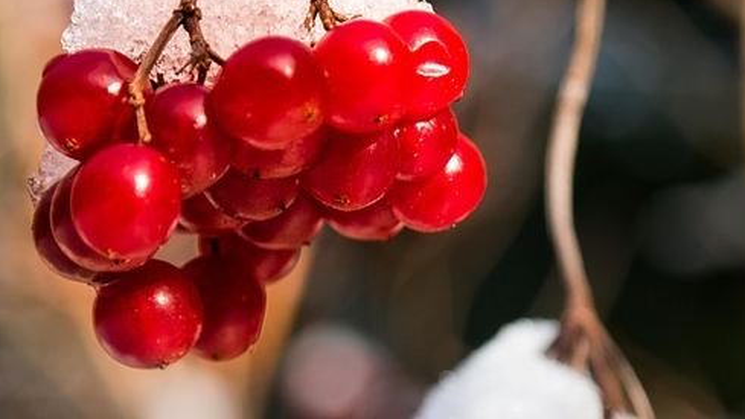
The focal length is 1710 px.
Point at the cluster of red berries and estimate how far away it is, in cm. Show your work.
Pixel: (247, 172)
Edges: (40, 252), (463, 84)
Apparent size = sqrt((463 - 40)^2 + (252 - 84)^2) = 455 px
Real size: about 3.6 cm
Depth = focal length * real size / apparent size = 1710 * 3.6 / 455 = 13.5 cm
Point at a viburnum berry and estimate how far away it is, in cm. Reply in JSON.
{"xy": [125, 201], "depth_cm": 12.4}
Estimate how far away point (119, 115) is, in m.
0.13
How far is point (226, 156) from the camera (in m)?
0.13
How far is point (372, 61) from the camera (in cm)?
12.8
